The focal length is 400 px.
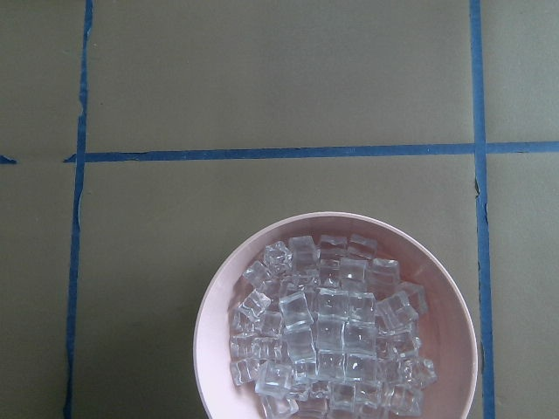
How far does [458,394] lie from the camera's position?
288mm

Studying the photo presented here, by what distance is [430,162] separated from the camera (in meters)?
0.39

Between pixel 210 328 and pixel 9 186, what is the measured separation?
29.2cm

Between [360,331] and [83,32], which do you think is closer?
[360,331]

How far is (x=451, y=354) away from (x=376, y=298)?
0.222 ft

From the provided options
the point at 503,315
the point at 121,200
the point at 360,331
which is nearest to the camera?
the point at 360,331

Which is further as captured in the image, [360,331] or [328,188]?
[328,188]

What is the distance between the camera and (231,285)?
338 millimetres

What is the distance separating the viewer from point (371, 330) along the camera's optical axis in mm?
329

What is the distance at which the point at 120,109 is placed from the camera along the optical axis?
0.43 meters

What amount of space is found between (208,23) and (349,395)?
385 millimetres

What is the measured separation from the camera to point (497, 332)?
0.37m

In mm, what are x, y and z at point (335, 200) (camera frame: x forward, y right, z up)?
(395, 54, 8)

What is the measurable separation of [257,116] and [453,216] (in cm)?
21.5

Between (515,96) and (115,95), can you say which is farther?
(115,95)

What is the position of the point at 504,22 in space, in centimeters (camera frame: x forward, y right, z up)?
(38.9, 21.6, 18.0)

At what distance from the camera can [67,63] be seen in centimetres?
44.1

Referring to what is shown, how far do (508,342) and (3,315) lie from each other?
50.4 cm

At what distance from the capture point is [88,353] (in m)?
0.41

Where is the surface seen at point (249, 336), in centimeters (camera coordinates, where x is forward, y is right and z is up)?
(34.5, -2.7, -11.0)

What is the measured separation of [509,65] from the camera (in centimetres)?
38.5

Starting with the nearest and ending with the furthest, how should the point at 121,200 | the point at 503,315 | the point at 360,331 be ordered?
the point at 360,331 → the point at 503,315 → the point at 121,200

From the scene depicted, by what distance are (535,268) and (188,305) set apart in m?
0.33
